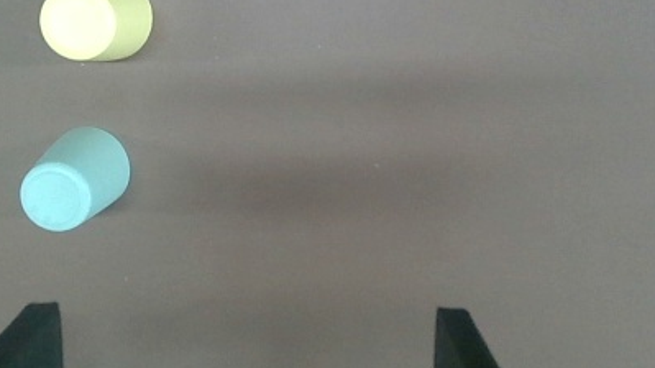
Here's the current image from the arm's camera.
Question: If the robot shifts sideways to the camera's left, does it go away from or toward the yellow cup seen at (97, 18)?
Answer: Toward

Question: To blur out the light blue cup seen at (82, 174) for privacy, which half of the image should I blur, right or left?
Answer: Left

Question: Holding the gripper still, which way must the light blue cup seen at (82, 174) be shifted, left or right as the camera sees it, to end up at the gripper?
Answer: Right

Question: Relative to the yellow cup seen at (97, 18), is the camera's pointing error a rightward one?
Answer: Yes

